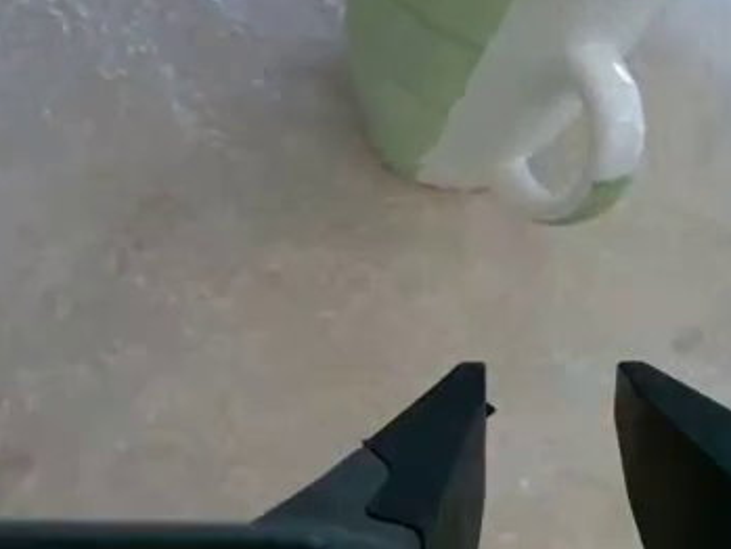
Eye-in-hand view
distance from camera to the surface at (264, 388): 19.8 centimeters
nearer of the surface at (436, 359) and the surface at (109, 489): The surface at (109, 489)
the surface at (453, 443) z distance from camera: 7.5 centimeters
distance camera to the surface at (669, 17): 31.5 centimeters
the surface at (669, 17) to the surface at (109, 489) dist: 31.0 centimeters
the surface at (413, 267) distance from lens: 22.5 centimeters
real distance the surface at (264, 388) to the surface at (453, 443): 12.9 centimeters
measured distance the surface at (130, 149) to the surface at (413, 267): 9.6 centimeters
